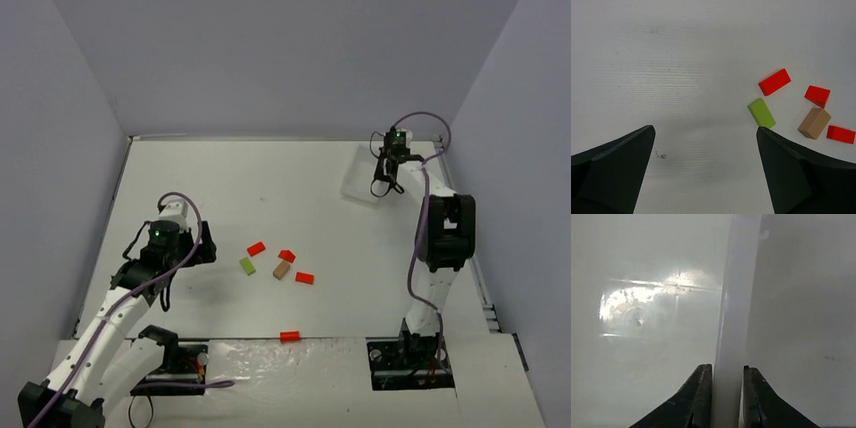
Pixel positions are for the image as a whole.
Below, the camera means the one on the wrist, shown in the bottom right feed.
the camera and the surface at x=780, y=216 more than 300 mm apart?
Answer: No.
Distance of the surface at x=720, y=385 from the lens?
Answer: 125 mm.
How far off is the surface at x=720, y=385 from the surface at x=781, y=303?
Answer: 99 mm.
